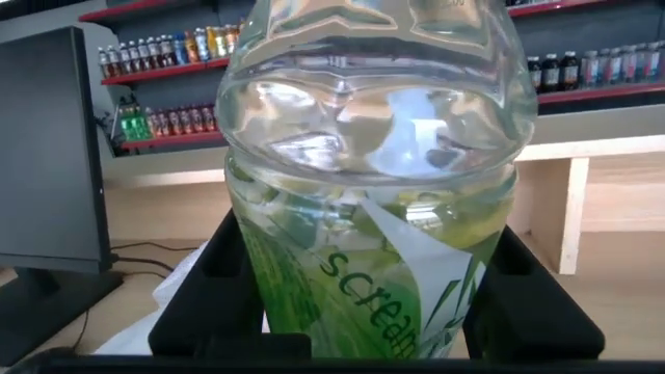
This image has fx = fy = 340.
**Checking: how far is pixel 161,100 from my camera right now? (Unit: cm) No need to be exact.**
206

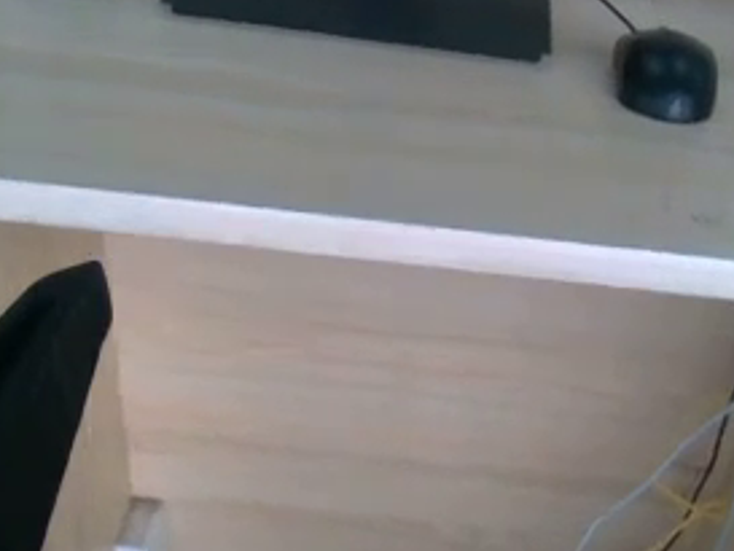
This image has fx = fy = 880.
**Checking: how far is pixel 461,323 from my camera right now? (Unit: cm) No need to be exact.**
90

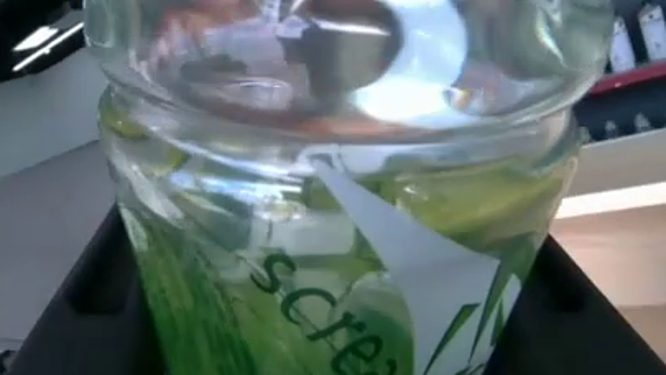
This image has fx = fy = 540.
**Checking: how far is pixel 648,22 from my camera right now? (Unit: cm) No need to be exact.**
165

